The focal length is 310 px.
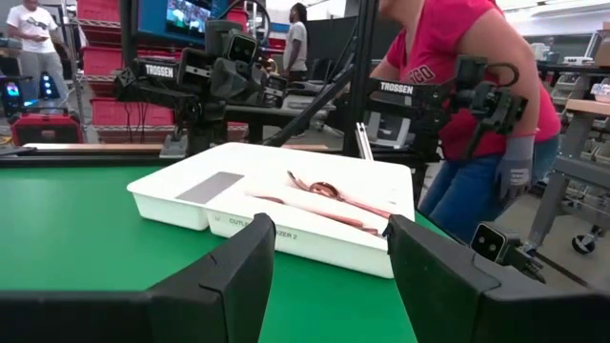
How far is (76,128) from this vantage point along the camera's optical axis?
3119mm

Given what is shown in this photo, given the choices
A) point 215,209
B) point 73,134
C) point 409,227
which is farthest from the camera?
point 73,134

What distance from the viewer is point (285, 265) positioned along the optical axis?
1.232 ft

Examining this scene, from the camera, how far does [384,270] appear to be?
36.0 centimetres

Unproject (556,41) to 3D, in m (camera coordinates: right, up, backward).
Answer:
(2.819, 1.508, -3.460)

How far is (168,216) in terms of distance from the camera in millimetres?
428

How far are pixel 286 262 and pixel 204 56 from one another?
356 millimetres

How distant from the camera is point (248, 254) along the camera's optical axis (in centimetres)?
7.2

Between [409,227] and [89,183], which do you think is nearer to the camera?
[409,227]

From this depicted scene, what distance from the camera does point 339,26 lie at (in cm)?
254.2

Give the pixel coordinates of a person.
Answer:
(472, 29)

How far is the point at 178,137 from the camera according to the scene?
0.76m

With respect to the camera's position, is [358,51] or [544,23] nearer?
[358,51]

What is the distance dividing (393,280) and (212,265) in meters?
0.34

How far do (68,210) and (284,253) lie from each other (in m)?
0.34

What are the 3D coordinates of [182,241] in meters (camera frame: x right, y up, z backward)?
(-0.164, -0.088, -0.405)

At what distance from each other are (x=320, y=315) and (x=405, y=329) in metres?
0.08

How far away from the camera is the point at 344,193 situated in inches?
20.99
